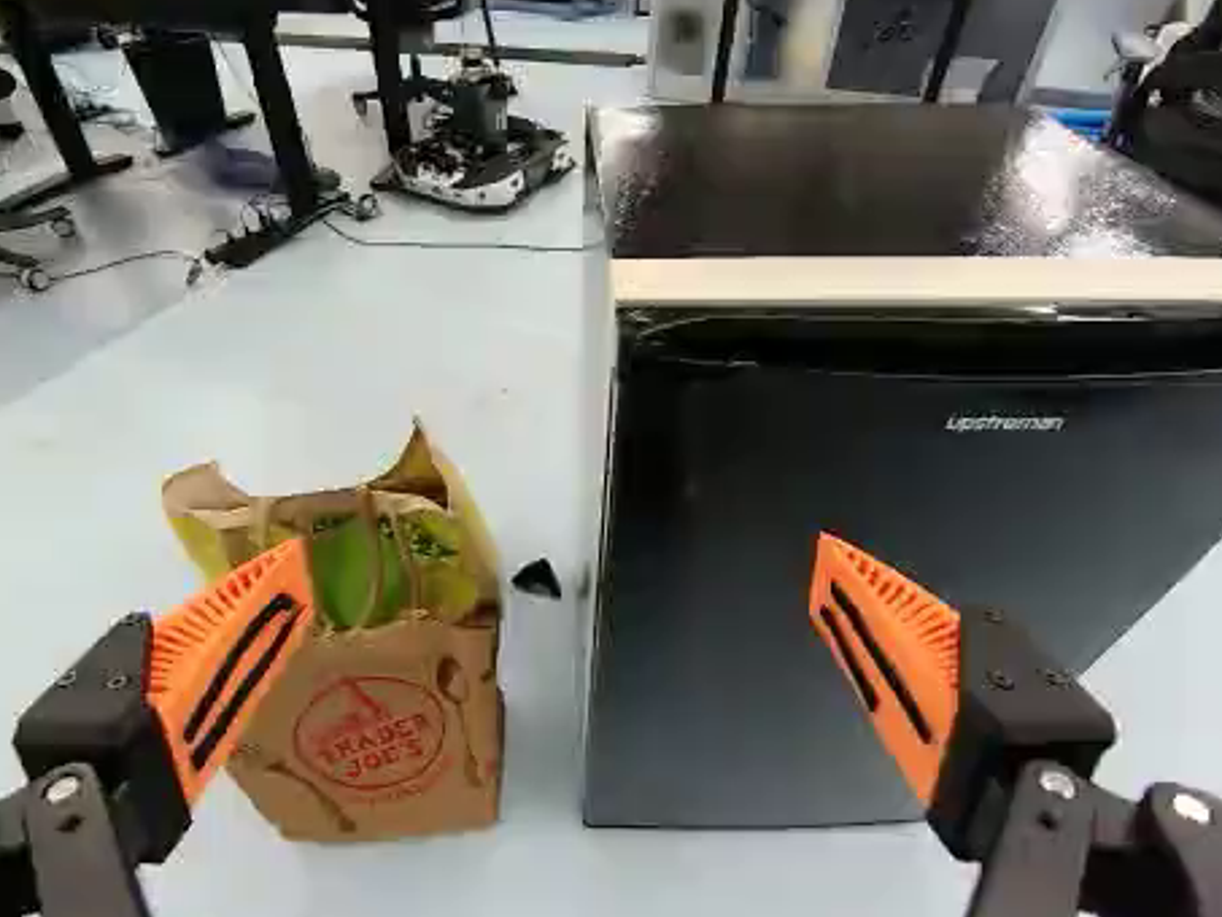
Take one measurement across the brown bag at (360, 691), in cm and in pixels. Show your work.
Real size ~ 45.8 cm
Edges: (323, 494), (388, 833)
Apparent size = sqrt((388 - 323)**2 + (833 - 494)**2) = 345 px
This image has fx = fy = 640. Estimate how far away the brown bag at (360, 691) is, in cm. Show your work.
Distance = focal length * real size / apparent size = 640 * 45.8 / 345 = 85.0 cm
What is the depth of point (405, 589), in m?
1.02
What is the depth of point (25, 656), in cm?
104.5
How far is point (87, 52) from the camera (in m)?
4.27
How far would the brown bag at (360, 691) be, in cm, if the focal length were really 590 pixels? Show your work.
Distance = focal length * real size / apparent size = 590 * 45.8 / 345 = 78.3 cm
